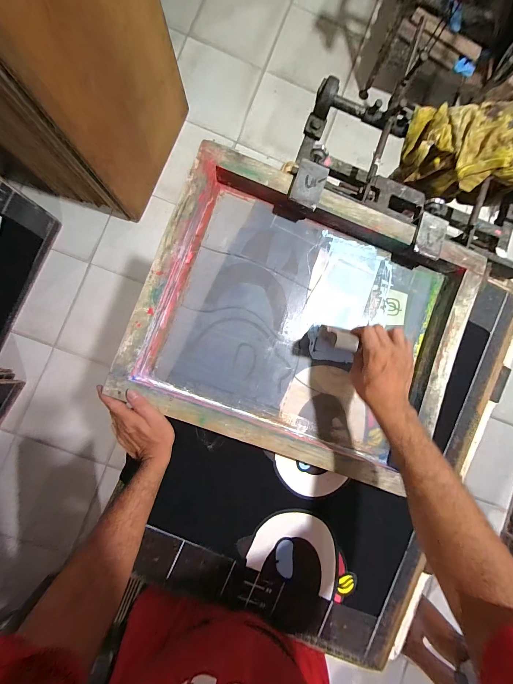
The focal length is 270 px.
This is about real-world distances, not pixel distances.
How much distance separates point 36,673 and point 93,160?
1180 mm

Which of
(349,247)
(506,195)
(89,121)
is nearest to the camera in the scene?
(349,247)

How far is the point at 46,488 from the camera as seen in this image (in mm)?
1246

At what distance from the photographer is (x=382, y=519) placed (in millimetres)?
526

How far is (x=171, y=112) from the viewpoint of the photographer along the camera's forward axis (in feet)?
3.848

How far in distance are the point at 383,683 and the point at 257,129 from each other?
2.646 metres

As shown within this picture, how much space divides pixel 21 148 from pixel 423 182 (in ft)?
4.174

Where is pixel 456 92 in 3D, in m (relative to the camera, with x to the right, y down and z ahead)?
(0.936, -1.169, 1.275)

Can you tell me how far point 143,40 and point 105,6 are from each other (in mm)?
173

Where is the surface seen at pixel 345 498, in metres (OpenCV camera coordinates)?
(0.172, 0.300, 0.524)

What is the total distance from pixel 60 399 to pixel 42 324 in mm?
336

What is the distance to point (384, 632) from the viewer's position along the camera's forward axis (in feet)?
1.676

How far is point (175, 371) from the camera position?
499 millimetres

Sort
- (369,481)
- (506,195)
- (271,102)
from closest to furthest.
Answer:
(369,481), (506,195), (271,102)

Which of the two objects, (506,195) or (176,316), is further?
(506,195)

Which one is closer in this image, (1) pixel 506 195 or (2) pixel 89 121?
(1) pixel 506 195

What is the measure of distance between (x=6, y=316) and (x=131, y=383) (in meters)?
1.098

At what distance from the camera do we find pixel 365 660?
50.4cm

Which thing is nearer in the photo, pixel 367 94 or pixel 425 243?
pixel 425 243

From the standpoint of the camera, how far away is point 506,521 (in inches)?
52.77

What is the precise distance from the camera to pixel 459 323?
508mm

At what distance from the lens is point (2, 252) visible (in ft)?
3.389

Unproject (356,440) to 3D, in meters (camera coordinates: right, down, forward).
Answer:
(0.192, 0.188, 0.521)
